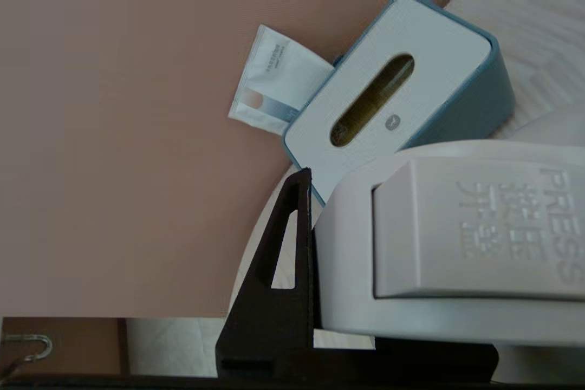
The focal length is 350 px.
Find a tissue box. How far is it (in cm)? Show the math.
Position in the image: (416, 90)
Edge pixels: (283, 133), (498, 44)
Size in pixels = sqrt((498 - 283)^2 + (133 - 44)^2) = 233 px
Real size: about 19.6 cm
Distance from the camera = focal length * real size / size in pixels = 350 * 19.6 / 233 = 29.4 cm
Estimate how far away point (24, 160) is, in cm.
32.8
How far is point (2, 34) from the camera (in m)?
0.254
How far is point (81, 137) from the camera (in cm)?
33.5
